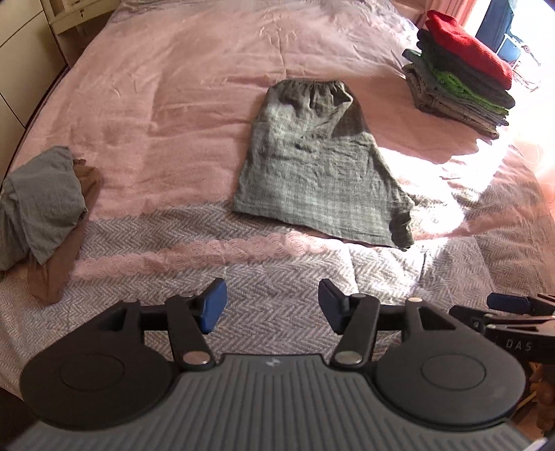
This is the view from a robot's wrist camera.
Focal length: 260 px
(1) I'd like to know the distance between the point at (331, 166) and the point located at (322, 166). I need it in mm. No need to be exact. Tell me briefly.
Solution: They're about 16 mm apart.
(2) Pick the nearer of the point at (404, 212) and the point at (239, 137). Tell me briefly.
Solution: Closer: the point at (404, 212)
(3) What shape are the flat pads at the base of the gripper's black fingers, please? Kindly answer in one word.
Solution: Round
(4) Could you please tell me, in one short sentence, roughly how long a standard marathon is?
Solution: A standard marathon is about 42.2 kilometres, or 26.2 miles, long.
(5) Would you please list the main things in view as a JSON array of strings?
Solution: ["black gripper", "second gripper or robot part at the right edge", "bed with a patterned cover", "dark grey garment laid flat", "stack of folded fabric items", "grey cloth", "brown cloth"]
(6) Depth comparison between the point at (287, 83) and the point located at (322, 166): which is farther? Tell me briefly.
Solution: I'd go with the point at (287, 83).
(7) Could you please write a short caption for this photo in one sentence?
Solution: A black robotic gripper reaches over a bed where some clothes are laid out and others are stacked.
